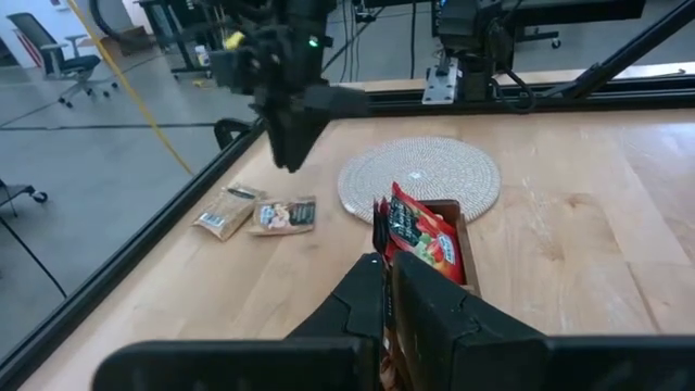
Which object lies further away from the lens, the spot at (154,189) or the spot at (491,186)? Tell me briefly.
It's the spot at (154,189).
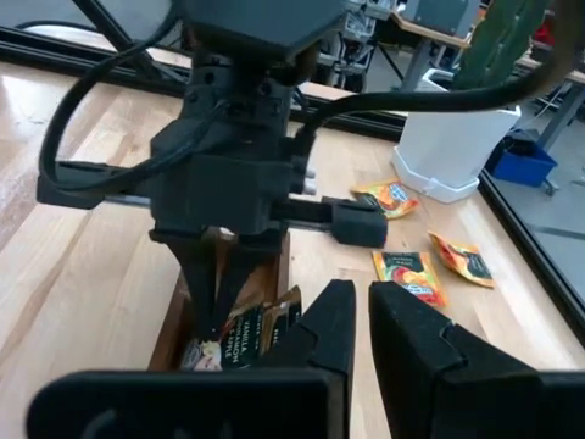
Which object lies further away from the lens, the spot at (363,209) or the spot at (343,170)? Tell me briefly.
It's the spot at (343,170).
